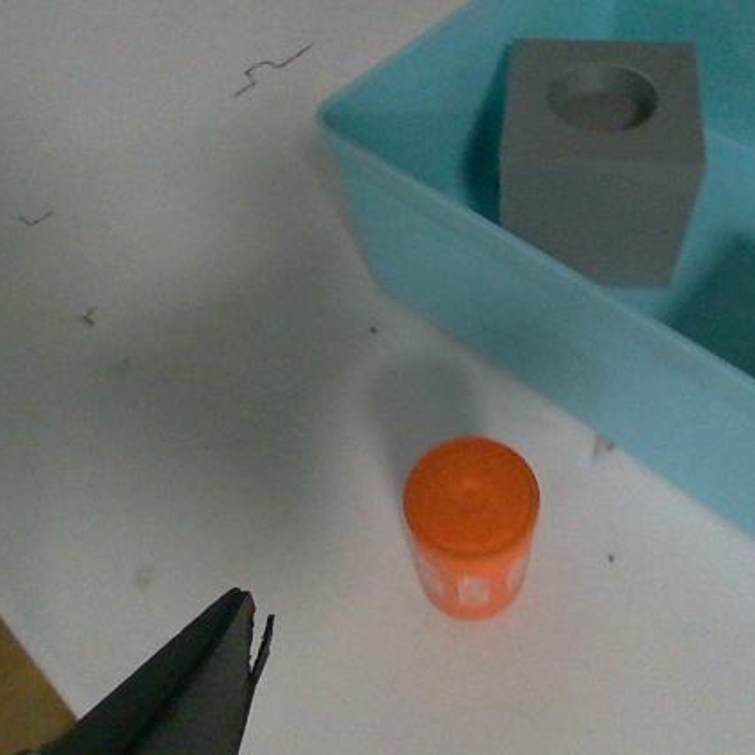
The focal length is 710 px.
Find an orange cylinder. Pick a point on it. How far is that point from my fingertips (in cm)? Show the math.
Where the fingertips would meet: pixel (510, 595), depth: about 10.0 cm
Orange cylinder: pixel (472, 494), depth: about 23.9 cm
Forward = object depth - fingertip depth = 23.9 - 10.0 = 13.9 cm
Right of the fingertips: about -0.2 cm
Down from the fingertips: about -0.3 cm
Total distance = sqrt(forward^2 + right^2 + down^2) = sqrt(13.9^2 + (-0.2)^2 + (-0.3)^2) = 13.9 cm
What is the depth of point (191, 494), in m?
0.326
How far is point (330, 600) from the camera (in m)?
0.305
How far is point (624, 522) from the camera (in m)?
0.320
